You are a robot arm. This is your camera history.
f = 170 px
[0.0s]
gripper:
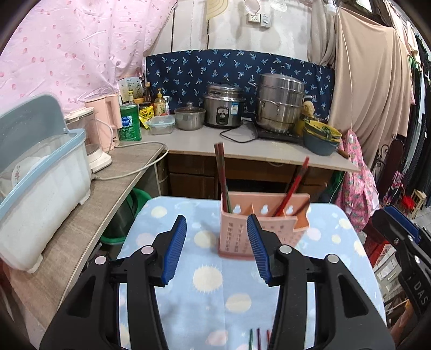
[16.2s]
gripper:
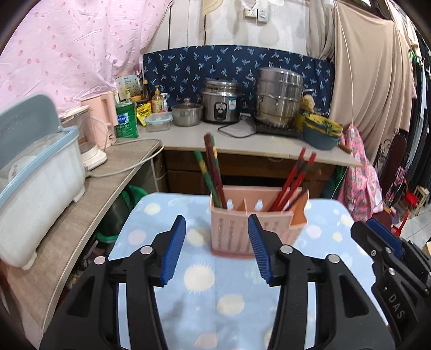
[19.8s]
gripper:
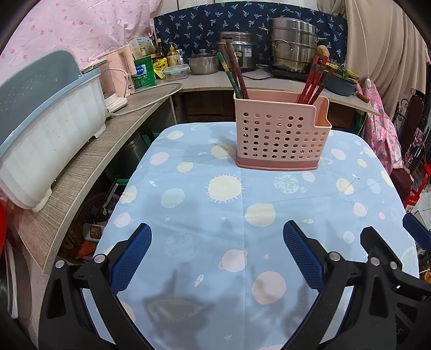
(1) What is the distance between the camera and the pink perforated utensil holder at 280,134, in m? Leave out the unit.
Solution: 0.273
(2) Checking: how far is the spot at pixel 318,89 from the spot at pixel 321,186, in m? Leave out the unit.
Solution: 0.185
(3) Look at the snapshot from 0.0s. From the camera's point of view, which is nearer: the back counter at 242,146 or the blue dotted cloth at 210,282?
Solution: blue dotted cloth
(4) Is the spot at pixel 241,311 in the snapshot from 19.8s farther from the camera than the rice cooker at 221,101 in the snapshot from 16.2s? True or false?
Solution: False.
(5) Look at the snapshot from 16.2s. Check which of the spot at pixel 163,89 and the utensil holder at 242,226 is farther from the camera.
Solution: spot at pixel 163,89
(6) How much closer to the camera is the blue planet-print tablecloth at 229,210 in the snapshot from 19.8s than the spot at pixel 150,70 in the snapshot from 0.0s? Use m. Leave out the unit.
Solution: 0.761
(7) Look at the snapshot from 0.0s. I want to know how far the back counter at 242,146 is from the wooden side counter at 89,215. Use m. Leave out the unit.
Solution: 0.698
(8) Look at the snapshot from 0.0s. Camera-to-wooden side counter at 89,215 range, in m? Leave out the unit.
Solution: 0.328
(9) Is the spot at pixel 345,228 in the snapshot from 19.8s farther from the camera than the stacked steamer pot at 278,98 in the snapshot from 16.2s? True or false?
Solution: False.
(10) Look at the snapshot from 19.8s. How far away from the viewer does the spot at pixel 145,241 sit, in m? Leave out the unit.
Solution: 0.101
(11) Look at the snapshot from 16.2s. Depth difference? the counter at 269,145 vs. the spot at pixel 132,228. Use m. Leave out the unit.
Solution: 0.374
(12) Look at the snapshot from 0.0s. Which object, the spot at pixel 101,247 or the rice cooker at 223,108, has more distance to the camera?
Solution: rice cooker at 223,108
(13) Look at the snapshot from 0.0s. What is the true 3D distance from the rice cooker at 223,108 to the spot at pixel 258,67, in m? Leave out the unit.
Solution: 0.460
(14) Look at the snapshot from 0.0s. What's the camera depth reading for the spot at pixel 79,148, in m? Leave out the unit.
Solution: 0.298
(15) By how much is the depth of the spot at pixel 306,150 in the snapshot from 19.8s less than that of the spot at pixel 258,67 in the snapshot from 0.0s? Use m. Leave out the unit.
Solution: 0.674
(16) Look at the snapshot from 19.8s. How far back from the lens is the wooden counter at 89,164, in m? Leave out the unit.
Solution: 0.298
